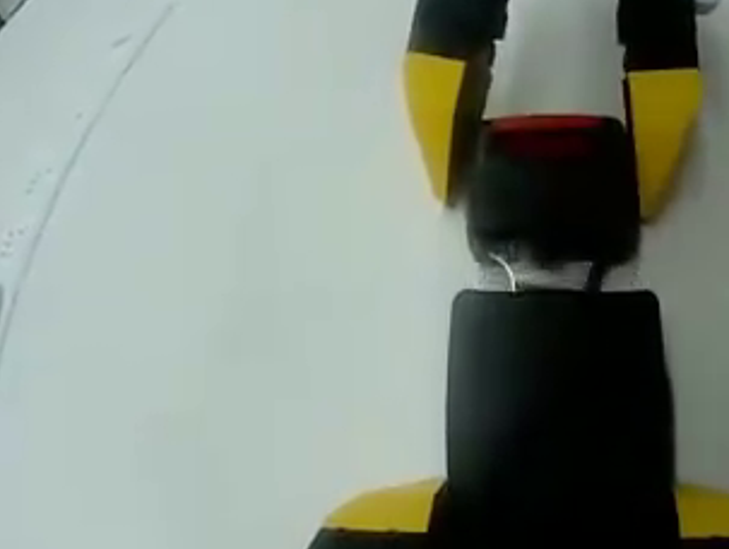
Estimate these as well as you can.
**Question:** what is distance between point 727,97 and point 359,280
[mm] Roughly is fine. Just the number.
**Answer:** 160

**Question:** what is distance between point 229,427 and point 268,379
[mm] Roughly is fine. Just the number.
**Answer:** 21

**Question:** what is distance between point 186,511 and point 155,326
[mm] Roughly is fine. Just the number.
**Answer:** 71

